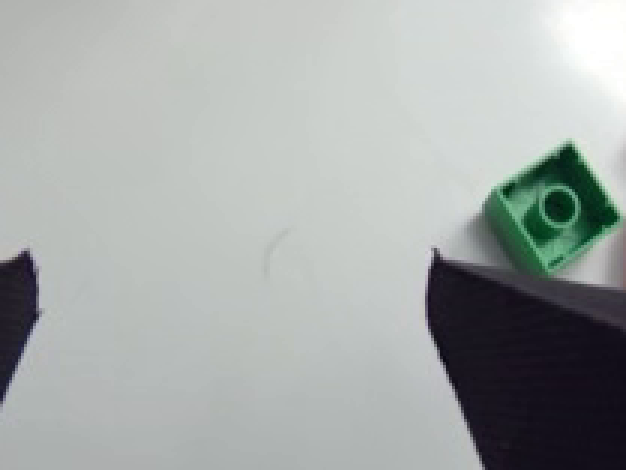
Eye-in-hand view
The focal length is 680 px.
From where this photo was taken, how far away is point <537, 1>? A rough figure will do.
About 0.24 metres from the camera.

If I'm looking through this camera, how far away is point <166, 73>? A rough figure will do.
That's 0.24 metres.

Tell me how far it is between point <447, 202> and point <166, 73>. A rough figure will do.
About 0.11 metres, straight-line.

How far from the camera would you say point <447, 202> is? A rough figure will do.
I'd say 0.22 metres.

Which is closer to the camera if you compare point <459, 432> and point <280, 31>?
Looks like point <459, 432>.

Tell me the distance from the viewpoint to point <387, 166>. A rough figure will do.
Roughly 0.23 metres from the viewpoint.

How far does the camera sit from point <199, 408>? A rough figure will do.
0.21 metres, roughly.

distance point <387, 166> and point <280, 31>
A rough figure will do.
Roughly 0.06 metres in a straight line.

